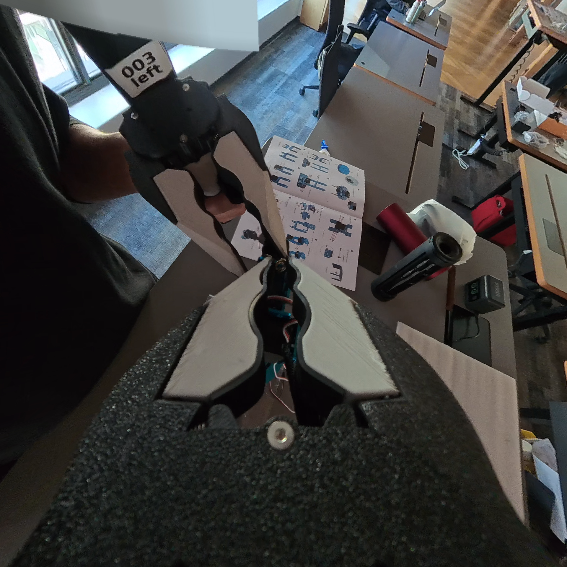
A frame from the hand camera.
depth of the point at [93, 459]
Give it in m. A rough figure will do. 0.05 m from the camera.
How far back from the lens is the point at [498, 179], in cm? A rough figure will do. 299 cm or so.
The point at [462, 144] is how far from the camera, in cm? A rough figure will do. About 315 cm.
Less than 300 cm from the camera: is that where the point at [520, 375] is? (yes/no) yes
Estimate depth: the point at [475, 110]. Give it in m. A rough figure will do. Its depth is about 3.72 m.
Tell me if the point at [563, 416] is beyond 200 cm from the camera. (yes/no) no
